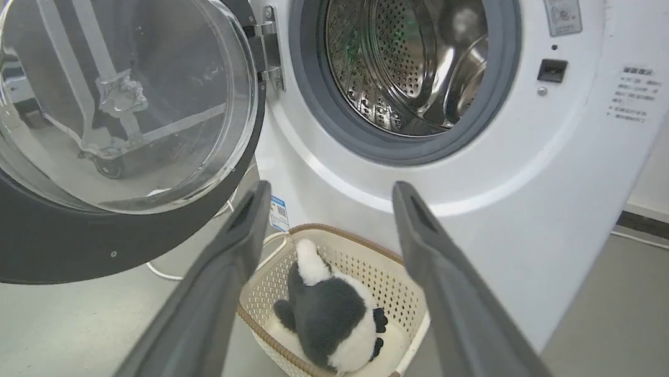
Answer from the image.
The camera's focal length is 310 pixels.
I need the actual distance from the spot at pixel 614,314 to the spot at pixel 319,27, not the on-screen one.
1: 1.948 m
2: 1.224 m
3: 0.769 m
4: 0.483 m
3
The hinge seen at 265,45 vs the spot at pixel 302,245: is the first one nearer the camera?
1: Yes
2: No
1
What's nearer the camera in this picture, the spot at pixel 467,167 or the spot at pixel 618,312?
1: the spot at pixel 618,312
2: the spot at pixel 467,167
2
